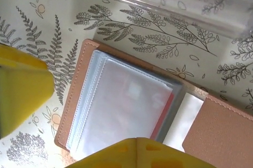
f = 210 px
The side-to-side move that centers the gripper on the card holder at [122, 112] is 1 cm left.
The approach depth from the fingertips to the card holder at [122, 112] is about 6 cm.
